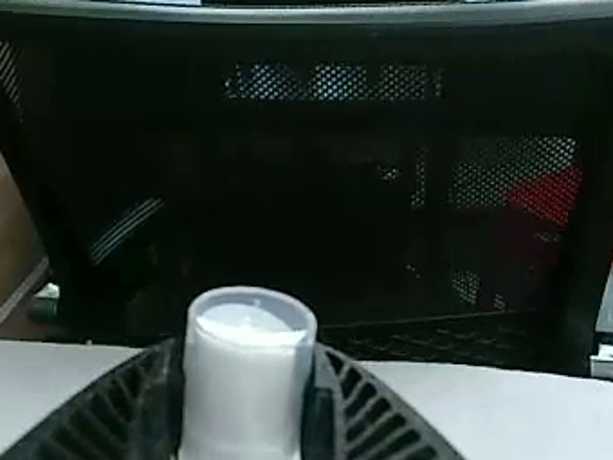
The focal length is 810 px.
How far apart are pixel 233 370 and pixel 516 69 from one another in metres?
0.42

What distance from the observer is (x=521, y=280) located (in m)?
0.66

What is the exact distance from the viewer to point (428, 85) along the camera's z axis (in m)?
0.52

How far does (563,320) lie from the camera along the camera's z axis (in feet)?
2.17

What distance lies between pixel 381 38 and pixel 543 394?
0.21m

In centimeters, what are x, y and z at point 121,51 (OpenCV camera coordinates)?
(-11.2, -10.9, 49.2)

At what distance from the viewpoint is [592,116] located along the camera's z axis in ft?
1.76

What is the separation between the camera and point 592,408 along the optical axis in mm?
438

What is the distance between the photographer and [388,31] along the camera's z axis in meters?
0.45

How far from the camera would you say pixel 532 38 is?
1.514 ft

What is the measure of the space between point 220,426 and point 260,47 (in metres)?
0.38

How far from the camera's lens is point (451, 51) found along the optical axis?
471mm

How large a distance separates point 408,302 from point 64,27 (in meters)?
0.35

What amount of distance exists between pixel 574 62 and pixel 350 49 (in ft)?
0.45

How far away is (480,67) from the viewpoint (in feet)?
1.64

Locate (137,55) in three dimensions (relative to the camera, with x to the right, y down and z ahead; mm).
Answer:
(-103, -107, 495)

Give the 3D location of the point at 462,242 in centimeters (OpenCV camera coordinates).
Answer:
(12.0, 1.0, 63.4)
